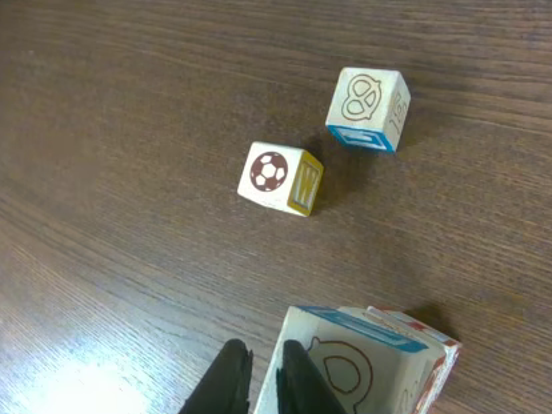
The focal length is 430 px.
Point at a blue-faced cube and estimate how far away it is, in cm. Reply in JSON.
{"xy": [371, 97], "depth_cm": 20.3}
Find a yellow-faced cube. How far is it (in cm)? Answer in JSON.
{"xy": [283, 171], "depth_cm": 21.6}
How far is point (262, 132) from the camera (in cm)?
26.5
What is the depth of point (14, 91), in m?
0.411
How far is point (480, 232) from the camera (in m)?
0.196
